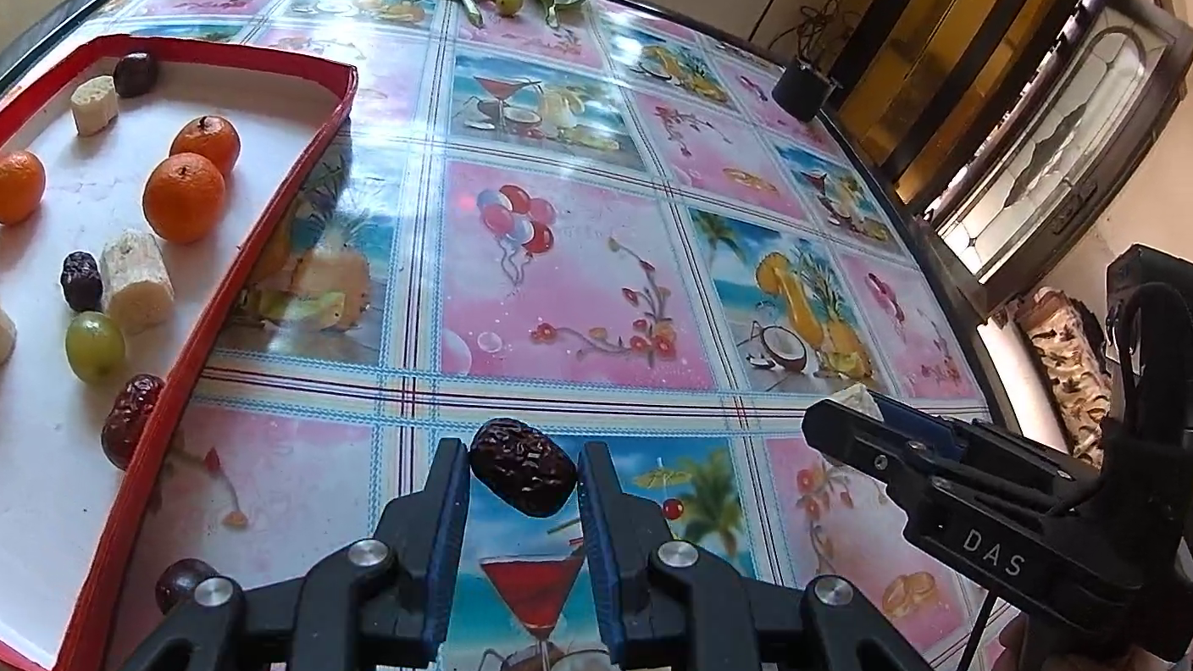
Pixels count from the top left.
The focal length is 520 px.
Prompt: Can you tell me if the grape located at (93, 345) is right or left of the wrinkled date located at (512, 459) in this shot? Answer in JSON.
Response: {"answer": "left"}

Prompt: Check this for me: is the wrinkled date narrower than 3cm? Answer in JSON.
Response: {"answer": true}

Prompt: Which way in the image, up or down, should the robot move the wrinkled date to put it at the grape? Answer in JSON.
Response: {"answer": "up"}

